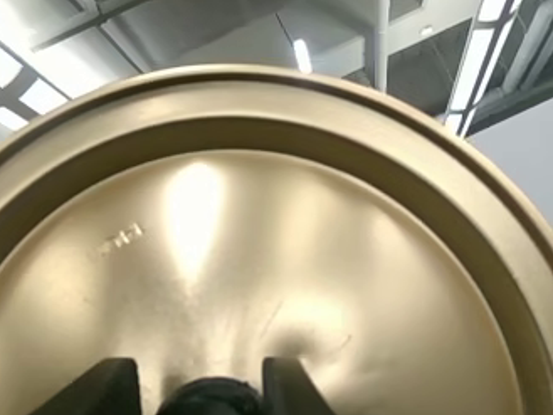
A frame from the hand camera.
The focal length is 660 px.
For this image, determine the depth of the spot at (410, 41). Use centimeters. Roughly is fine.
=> 357 centimeters
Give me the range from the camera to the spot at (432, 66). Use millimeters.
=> 4033 millimeters
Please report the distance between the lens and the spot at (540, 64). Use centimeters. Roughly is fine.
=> 453 centimeters
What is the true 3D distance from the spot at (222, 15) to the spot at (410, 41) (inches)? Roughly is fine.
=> 62 inches
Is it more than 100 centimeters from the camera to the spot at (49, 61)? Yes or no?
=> Yes
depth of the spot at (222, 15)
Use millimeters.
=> 2308 millimeters
